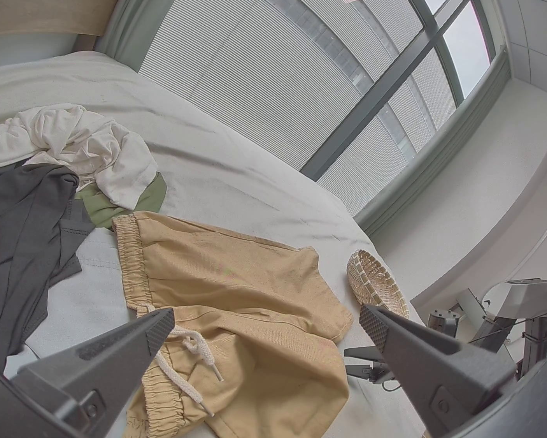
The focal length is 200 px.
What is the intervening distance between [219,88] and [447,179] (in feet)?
7.20

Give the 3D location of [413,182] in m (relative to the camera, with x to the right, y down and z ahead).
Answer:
(1.339, -0.330, 1.693)

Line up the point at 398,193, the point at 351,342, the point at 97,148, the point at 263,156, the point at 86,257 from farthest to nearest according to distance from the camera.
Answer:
1. the point at 398,193
2. the point at 263,156
3. the point at 351,342
4. the point at 97,148
5. the point at 86,257

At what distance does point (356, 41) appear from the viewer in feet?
3.29

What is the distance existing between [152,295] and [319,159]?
147.9 centimetres

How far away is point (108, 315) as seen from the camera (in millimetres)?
153

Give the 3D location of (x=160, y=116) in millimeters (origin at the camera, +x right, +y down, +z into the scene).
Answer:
(-372, -339, 562)

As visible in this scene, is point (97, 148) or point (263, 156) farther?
point (263, 156)

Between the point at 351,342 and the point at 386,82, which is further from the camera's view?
the point at 386,82

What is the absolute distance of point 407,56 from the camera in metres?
1.06

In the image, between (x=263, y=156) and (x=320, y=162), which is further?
(x=320, y=162)

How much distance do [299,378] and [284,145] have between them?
1395 millimetres

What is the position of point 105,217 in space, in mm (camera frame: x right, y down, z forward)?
(-226, 0, 221)

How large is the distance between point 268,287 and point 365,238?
1.11 m

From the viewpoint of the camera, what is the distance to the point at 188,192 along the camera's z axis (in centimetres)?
40.9

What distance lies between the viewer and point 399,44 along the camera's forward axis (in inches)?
41.71

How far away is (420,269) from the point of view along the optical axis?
5.401 feet

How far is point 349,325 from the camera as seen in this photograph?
0.44 m

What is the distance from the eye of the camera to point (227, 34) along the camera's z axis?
2.711 ft

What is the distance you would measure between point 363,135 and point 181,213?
1481 mm

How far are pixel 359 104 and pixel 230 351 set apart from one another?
165.5cm

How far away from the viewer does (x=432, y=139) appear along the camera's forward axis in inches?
58.31

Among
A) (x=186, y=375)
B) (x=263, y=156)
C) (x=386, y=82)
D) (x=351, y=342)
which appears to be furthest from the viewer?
(x=386, y=82)
